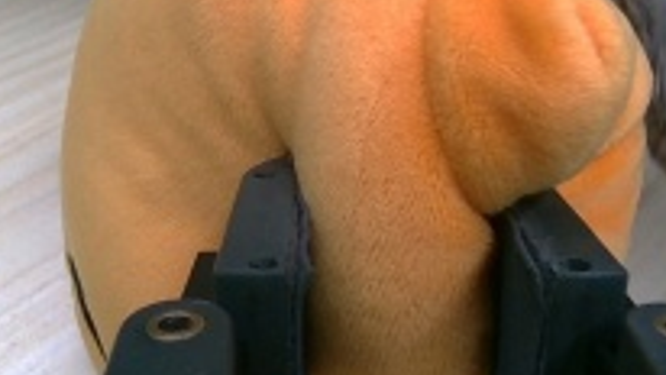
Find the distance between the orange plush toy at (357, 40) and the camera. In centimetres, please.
8.5 cm.
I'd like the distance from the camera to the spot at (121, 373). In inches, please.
2.6 in.
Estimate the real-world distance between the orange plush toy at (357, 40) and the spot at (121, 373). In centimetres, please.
4.7 cm.
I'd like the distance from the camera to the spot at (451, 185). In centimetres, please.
8.7 cm.
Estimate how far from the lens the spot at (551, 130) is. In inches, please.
3.2 in.
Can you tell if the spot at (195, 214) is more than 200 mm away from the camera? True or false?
False.
